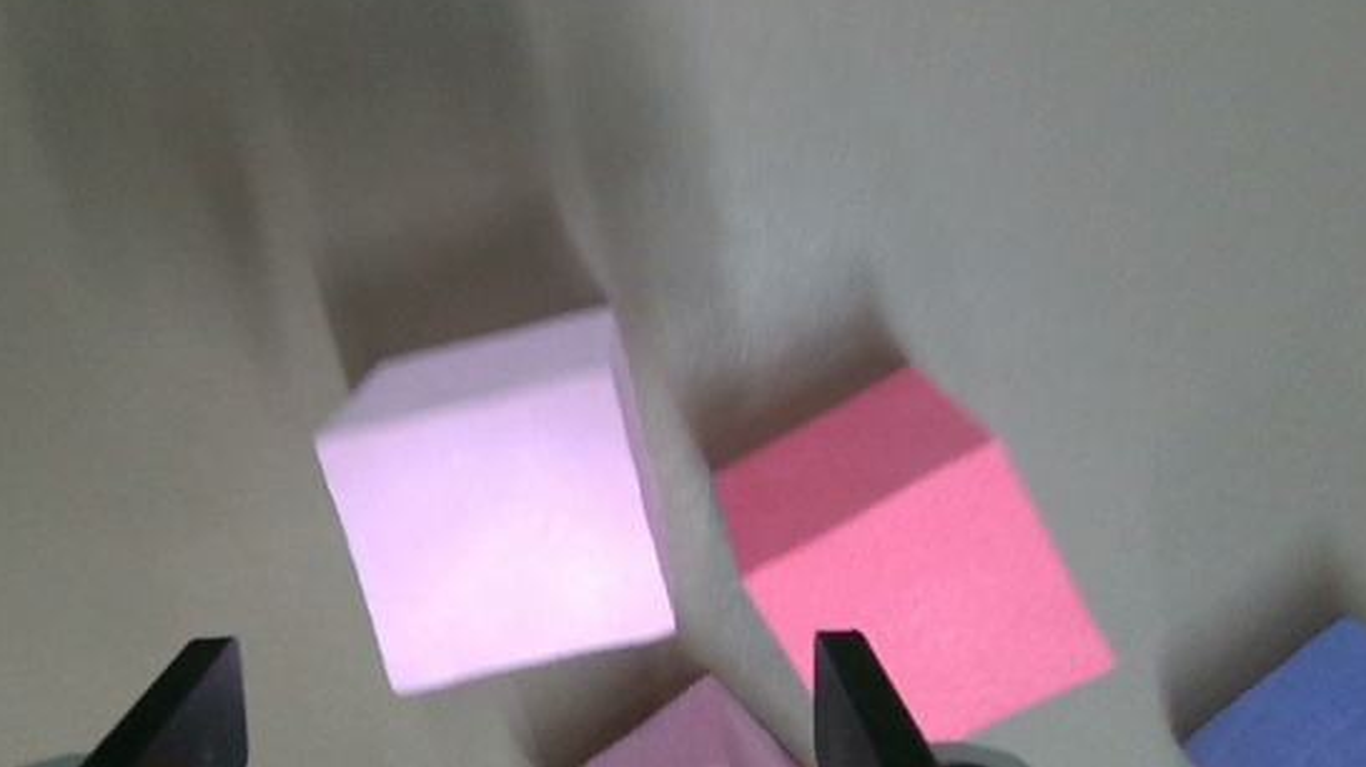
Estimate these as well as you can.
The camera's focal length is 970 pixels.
I'd like to know the width of the red block at <913, 550>. (Unit: inches)
=> ~2.3 inches
depth check: the purple block at <1302, 743> vs the red block at <913, 550>, which is farther
=> the purple block
